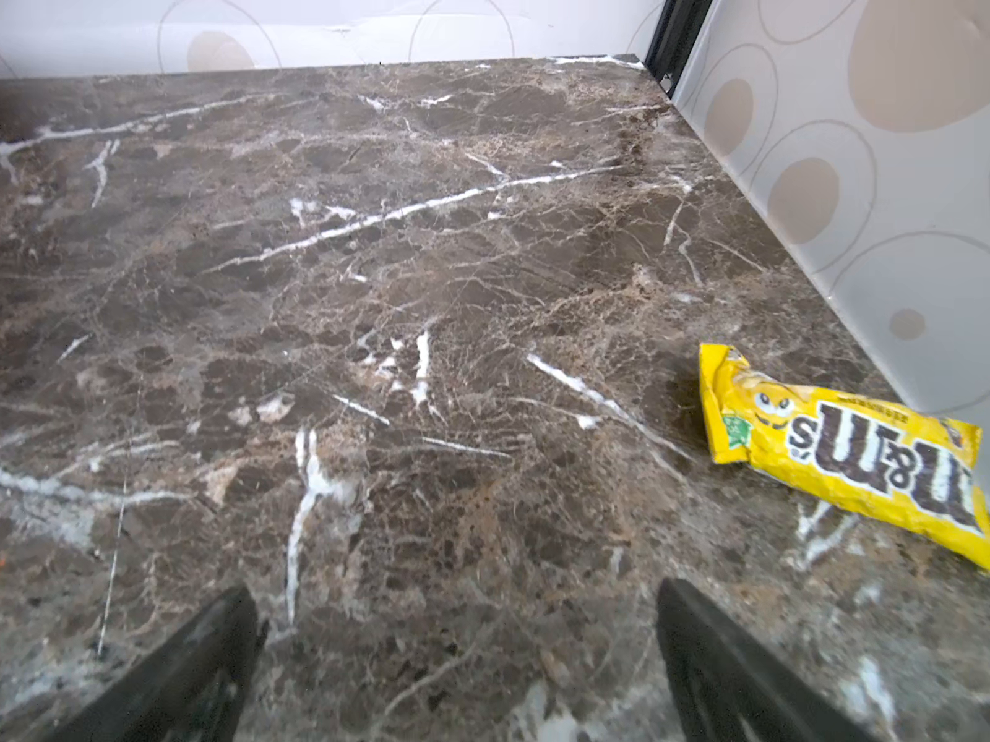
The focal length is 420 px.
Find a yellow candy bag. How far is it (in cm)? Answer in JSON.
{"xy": [882, 459], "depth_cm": 16.4}
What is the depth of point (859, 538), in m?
0.169
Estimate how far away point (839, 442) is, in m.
0.165
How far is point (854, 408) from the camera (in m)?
0.167
